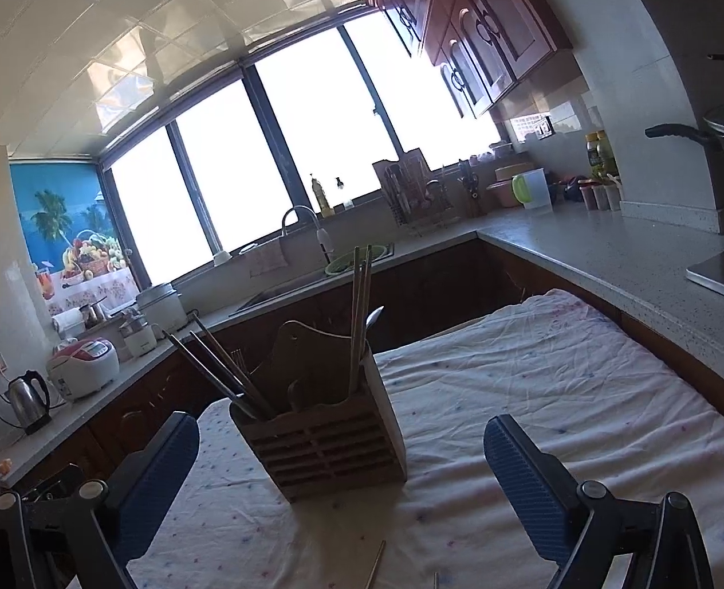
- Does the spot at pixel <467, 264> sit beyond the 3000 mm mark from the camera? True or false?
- False.
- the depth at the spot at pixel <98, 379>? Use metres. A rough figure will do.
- 1.06 m.
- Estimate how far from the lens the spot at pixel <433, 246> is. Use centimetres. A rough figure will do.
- 134 cm.
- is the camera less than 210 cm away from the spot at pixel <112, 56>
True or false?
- True.
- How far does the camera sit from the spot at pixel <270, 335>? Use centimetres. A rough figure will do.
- 148 cm.
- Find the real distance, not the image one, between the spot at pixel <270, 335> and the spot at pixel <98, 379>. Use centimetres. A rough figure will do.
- 77 cm.
